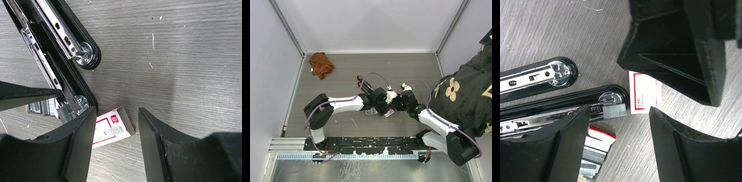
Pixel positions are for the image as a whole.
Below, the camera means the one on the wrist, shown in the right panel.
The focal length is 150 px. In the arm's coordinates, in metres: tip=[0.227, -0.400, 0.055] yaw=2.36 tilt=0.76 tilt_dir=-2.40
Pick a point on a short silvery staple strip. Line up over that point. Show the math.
Short silvery staple strip: pixel (614, 110)
Spot straight below the gripper: (618, 106)
Gap right in the picture ≈ -0.004 m
Gap up in the picture ≈ -0.004 m
Picture right, in the arm's axes = (cos(yaw), sin(yaw)) = (cos(2.36), sin(2.36)) = (-0.710, 0.704)
Picture up, in the arm's axes = (-sin(yaw), cos(yaw)) = (-0.704, -0.710)
Move = gap right × picture right + gap up × picture up = -0.004 × (-0.710, 0.704) + (-0.004) × (-0.704, -0.710) = (0.006, 0.000) m
Target = tip + move = (0.227, -0.400) + (0.006, 0.000) = (0.233, -0.400) m
Distance to move = √(0.006² + 0.000²) = 0.006 m
Lined up already (within 0.02 m)? 0.006 < 0.02, so yes
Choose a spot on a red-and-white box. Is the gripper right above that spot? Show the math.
Red-and-white box: pixel (645, 95)
Spot straight below the gripper: (618, 106)
Gap right in the picture ≈ 0.031 m
Gap up in the picture ≈ 0.011 m
Picture right, in the arm's axes = (cos(yaw), sin(yaw)) = (cos(2.36), sin(2.36)) = (-0.710, 0.704)
Picture up, in the arm's axes = (-sin(yaw), cos(yaw)) = (-0.704, -0.710)
Move = gap right × picture right + gap up × picture up = 0.031 × (-0.710, 0.704) + 0.011 × (-0.704, -0.710) = (-0.030, 0.014) m
Target = tip + move = (0.227, -0.400) + (-0.030, 0.014) = (0.197, -0.386) m
Distance to move = √((-0.030)² + 0.014²) = 0.033 m
Lined up (within 0.02 m)? 0.033 ≥ 0.02, so no
